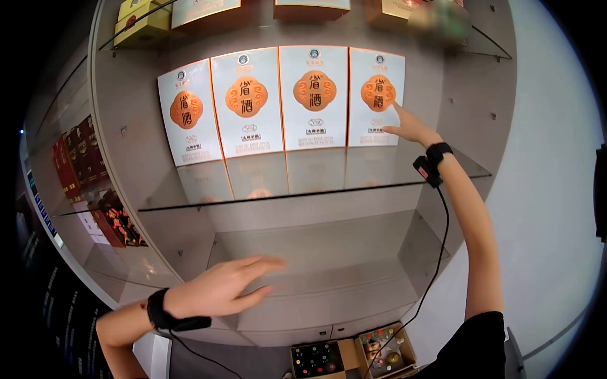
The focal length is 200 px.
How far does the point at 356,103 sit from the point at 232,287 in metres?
0.50

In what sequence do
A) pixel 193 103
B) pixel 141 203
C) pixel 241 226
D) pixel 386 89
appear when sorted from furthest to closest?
1. pixel 241 226
2. pixel 386 89
3. pixel 193 103
4. pixel 141 203

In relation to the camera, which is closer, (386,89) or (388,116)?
(386,89)

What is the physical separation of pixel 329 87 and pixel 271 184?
1.069ft

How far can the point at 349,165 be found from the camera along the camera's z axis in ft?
1.93

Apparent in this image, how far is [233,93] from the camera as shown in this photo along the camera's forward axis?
1.353ft

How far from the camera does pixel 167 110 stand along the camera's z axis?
0.39m

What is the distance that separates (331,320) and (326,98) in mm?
957

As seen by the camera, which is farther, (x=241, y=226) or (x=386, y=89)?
(x=241, y=226)

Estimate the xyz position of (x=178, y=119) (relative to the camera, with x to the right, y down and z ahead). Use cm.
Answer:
(-37.2, -20.4, 41.2)

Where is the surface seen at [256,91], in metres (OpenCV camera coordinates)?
(-0.140, -0.253, 0.421)

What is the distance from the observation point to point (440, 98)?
614mm

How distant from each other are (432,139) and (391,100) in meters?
0.24

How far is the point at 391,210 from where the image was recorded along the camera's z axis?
896 millimetres

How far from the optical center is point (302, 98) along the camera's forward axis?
0.45m

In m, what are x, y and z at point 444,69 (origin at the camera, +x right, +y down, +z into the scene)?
(0.528, -0.499, 0.535)

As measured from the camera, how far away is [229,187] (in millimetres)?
558

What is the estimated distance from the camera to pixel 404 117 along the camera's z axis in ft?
1.18

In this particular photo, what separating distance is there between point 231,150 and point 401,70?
53.7 cm

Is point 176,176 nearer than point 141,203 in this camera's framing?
No

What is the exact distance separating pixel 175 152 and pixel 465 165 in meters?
0.96

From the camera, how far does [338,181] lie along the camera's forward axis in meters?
0.61

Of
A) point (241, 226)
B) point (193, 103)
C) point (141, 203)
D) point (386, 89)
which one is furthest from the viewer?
point (241, 226)
